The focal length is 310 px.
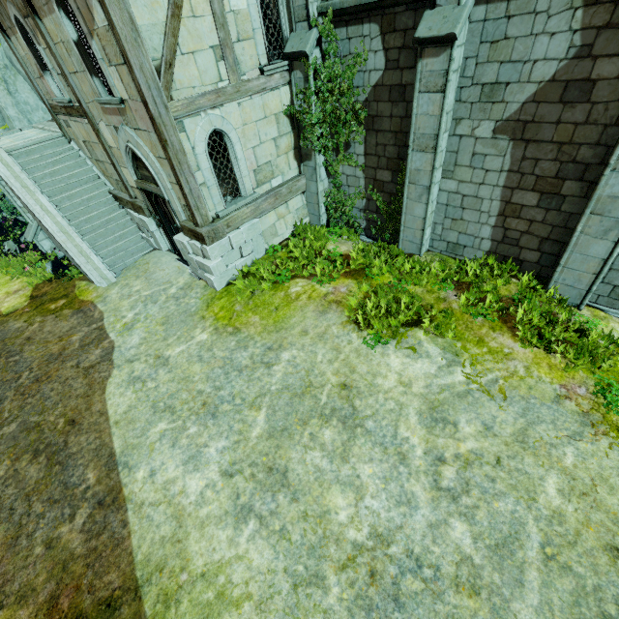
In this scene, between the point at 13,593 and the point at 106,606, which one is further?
the point at 13,593

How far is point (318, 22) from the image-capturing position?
7.48 m

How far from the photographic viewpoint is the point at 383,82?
24.6 feet

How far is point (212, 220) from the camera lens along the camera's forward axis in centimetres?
844

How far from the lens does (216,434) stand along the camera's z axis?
603cm

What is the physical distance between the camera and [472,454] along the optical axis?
4.91 m

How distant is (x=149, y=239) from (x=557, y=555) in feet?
42.2

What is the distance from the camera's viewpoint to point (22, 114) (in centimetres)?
1468

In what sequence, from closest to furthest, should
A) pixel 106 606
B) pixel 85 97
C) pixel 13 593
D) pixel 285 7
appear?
pixel 106 606, pixel 13 593, pixel 285 7, pixel 85 97

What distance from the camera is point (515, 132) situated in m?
6.29

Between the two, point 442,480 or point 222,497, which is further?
point 222,497

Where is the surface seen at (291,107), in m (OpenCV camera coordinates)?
(-0.50, -5.67, 8.70)

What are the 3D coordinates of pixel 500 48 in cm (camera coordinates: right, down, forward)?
(359, -490, 582)

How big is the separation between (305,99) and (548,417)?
913 cm

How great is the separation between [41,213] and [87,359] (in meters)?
6.17

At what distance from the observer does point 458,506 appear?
14.8 feet

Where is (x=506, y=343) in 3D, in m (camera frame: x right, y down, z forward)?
(3.92, 0.68, 6.17)

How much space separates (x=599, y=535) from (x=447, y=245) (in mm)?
6515

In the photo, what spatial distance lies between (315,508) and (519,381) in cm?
416

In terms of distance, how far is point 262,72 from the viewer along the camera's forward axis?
25.9 feet

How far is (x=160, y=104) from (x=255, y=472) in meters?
7.57

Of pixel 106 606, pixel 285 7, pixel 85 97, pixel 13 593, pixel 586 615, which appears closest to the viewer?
pixel 586 615

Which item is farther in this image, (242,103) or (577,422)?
(242,103)
